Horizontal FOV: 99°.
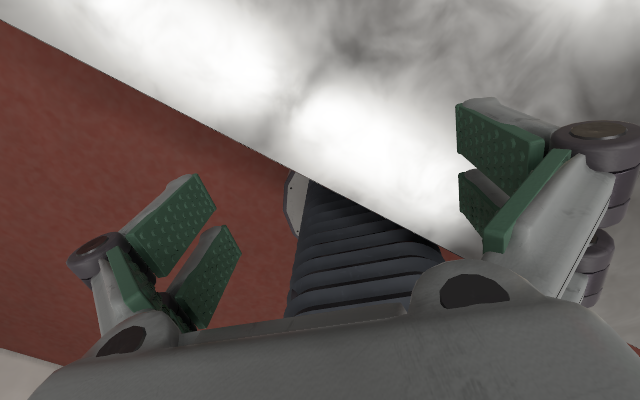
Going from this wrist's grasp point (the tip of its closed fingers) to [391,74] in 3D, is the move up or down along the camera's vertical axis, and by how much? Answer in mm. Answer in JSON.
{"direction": "up", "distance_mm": 111}

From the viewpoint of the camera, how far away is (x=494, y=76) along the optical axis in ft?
0.817

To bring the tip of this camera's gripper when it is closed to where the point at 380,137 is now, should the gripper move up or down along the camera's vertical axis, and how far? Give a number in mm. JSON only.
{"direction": "up", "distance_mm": 60}

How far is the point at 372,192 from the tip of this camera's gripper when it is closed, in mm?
195

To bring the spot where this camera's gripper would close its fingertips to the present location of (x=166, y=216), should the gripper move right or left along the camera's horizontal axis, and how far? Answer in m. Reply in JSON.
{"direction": "left", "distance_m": 0.062}

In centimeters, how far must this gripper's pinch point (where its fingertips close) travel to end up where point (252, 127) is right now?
18.6

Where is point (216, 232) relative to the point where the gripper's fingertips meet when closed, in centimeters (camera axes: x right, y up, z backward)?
(-5.5, -2.0, -0.6)

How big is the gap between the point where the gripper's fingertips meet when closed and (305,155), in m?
0.175

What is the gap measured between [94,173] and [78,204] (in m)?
0.242

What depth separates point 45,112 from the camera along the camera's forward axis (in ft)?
3.853

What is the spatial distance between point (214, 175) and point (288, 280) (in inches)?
29.17

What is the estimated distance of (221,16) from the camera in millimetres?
236

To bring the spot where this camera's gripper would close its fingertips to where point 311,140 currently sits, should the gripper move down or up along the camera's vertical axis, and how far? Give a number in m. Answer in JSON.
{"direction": "up", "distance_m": 0.058}

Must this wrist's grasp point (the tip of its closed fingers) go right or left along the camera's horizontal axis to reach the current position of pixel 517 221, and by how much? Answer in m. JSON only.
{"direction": "right", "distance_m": 0.029}

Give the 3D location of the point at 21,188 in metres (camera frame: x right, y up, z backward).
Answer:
(-1.491, 0.057, -1.381)

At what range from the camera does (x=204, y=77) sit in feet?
0.859

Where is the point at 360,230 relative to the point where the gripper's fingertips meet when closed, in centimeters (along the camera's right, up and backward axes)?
(7.8, -6.7, -43.8)

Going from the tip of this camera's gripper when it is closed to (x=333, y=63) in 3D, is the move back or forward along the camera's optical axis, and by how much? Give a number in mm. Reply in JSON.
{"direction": "forward", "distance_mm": 121}

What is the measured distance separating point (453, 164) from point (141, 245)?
0.953 ft

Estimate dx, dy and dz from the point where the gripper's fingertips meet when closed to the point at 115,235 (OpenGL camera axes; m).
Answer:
(-0.070, -0.015, 0.040)
